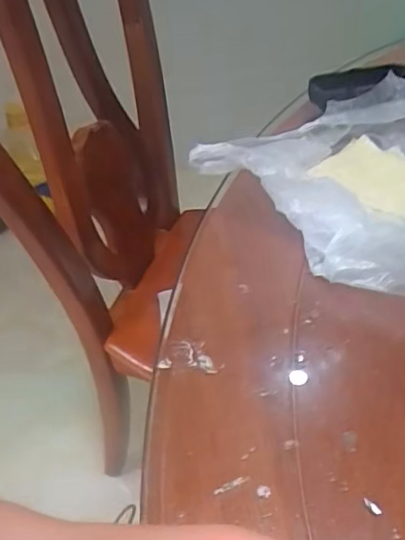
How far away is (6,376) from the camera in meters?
1.115

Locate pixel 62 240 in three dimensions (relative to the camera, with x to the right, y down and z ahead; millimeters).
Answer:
(-144, -20, 603)

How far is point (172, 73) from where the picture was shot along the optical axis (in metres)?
1.034

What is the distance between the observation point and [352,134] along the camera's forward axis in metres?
0.446

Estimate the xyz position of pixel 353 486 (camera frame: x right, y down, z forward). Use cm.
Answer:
(8.0, 11.6, 24.8)

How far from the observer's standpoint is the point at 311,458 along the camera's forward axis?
0.261m

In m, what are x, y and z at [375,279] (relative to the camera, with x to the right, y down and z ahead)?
(0.117, 0.009, 0.339)

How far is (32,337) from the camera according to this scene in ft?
3.748

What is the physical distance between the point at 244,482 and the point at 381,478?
0.246ft

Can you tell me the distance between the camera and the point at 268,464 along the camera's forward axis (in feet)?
0.853

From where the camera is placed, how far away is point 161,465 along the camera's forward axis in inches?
10.53

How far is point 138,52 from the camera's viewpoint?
27.32 inches

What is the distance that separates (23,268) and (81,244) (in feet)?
1.873

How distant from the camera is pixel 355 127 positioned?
44.3 centimetres

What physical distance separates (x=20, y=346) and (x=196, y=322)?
0.891 meters
